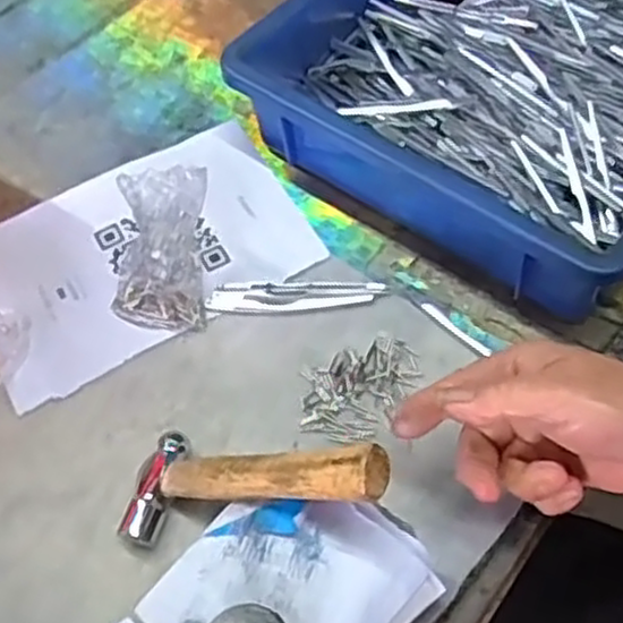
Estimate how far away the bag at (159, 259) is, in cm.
50.5
